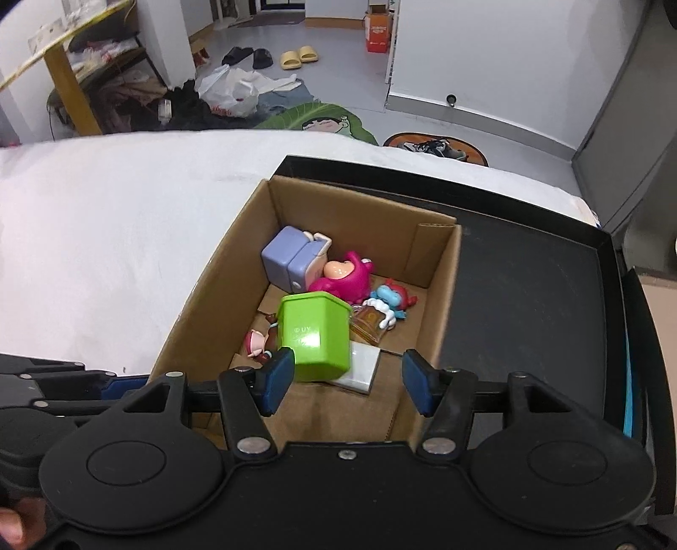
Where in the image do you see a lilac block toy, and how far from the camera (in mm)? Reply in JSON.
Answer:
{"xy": [292, 258], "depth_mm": 260}

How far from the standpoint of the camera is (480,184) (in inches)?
14.70

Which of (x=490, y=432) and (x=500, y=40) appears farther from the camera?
(x=500, y=40)

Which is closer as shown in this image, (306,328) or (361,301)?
(306,328)

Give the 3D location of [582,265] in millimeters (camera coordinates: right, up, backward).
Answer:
(287, 19, -310)

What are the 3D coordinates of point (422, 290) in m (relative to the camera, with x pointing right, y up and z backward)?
(0.069, -0.009, -0.292)

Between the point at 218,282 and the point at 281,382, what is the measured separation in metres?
0.13

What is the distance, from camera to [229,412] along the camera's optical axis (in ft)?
0.23

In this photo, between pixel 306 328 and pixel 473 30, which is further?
pixel 473 30

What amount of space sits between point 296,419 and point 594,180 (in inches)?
55.49

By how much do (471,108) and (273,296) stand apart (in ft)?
4.24

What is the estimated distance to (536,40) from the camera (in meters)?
0.76

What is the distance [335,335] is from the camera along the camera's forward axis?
8.40 inches

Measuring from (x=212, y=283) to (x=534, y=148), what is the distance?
1496 millimetres

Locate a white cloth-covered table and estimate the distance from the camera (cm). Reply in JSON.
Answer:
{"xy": [105, 237], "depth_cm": 33.2}

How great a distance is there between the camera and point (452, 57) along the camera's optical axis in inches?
38.12

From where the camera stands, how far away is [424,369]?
0.352ft

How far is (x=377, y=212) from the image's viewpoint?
237 mm

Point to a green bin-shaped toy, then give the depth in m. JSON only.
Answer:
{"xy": [317, 339], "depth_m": 0.205}

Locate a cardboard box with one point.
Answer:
(436, 288)

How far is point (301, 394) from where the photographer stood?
0.24 meters

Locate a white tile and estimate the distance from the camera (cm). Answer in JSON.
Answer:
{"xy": [360, 366], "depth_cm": 23.6}

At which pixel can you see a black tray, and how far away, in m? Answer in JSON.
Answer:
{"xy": [529, 288], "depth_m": 0.301}
